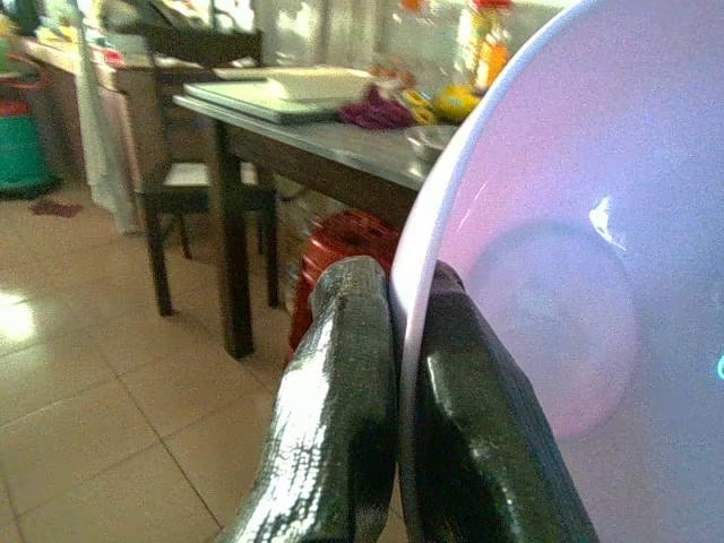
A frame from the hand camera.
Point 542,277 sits 13.7 centimeters from the camera.
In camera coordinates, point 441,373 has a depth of 6.1 centimeters.
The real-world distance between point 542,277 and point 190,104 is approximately 99.0 centimeters.
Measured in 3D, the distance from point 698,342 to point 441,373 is 12.9 centimeters.
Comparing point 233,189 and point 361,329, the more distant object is point 233,189.
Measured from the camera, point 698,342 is 14.6 centimeters away.
